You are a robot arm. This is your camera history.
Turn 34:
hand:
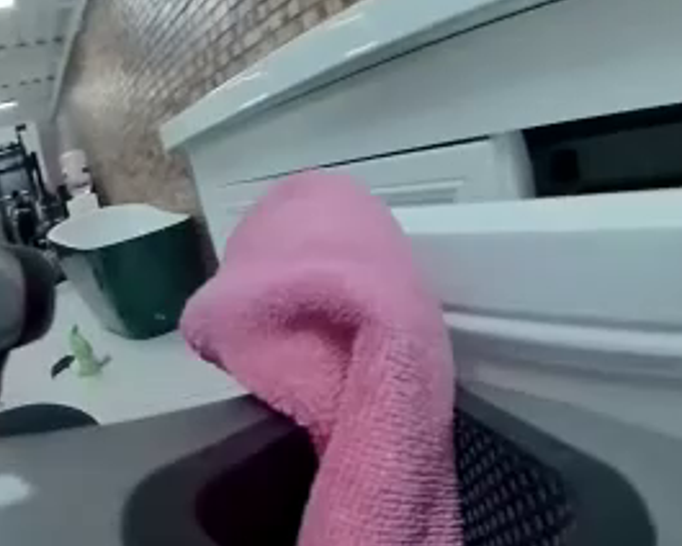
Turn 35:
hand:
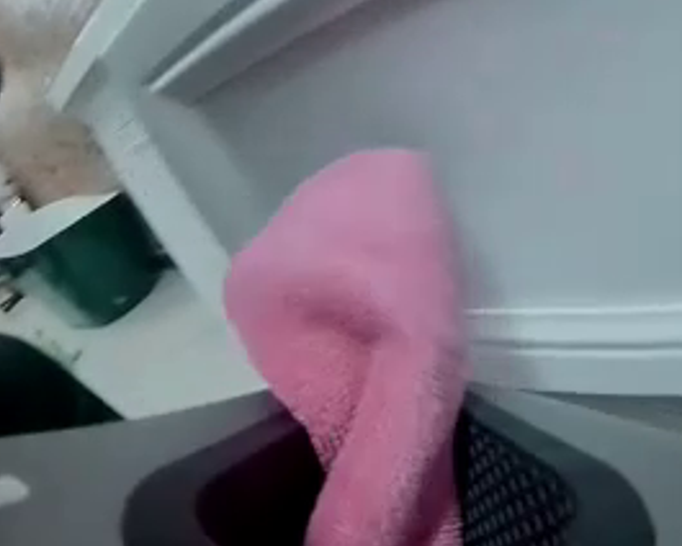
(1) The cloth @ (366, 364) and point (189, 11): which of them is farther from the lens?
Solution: Point (189, 11)
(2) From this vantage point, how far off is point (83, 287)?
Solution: 173 centimetres
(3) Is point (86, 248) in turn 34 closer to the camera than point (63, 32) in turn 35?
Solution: No
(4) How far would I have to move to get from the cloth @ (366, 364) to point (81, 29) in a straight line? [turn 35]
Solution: 190 centimetres
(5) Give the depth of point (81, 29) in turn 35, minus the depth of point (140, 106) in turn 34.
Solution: -93 centimetres
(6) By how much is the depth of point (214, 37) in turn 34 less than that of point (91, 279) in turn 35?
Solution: 39 centimetres
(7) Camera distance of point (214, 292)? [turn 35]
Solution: 84 centimetres
